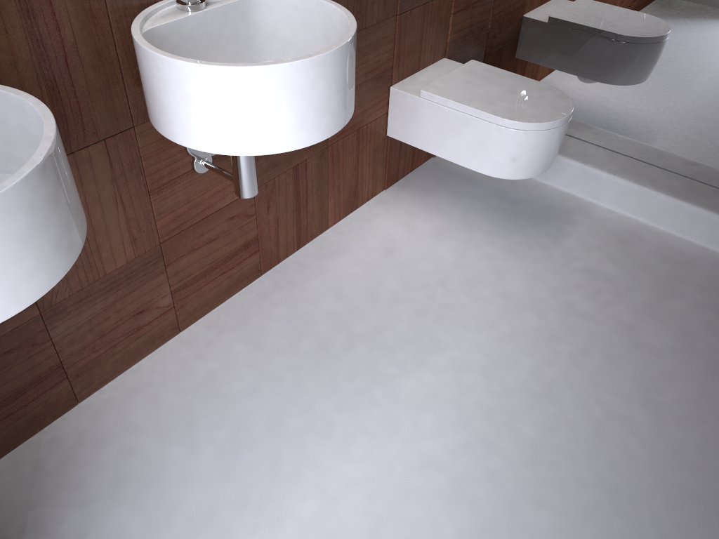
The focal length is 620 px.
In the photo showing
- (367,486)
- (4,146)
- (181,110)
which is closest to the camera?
(4,146)

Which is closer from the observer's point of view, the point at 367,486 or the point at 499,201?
the point at 367,486

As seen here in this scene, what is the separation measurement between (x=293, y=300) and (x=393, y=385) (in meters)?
0.42

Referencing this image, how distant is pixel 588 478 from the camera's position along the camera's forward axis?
1436 mm

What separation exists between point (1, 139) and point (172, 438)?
0.79m

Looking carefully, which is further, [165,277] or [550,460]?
[165,277]

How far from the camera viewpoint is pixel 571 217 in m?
2.22

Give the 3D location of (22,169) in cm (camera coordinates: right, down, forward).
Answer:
(-41, -12, 76)

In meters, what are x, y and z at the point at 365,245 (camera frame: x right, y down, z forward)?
(0.02, -0.08, 2.06)

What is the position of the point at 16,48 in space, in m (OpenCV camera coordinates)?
(-0.59, -0.38, 1.06)

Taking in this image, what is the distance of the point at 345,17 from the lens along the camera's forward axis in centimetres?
121

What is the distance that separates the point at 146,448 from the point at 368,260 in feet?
2.88

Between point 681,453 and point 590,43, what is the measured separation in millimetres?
1409

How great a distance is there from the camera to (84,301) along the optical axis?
4.65 ft

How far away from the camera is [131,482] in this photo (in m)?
1.39

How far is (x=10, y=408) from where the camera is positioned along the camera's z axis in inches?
54.4

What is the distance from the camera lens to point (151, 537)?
1298mm

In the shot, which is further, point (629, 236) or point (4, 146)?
point (629, 236)

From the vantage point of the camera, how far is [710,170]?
2.14m

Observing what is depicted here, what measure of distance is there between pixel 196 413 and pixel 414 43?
4.38 ft

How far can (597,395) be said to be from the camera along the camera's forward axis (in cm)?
162

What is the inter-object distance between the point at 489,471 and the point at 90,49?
1225 millimetres

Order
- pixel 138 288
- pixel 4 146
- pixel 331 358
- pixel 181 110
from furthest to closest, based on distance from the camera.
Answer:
pixel 331 358 → pixel 138 288 → pixel 181 110 → pixel 4 146
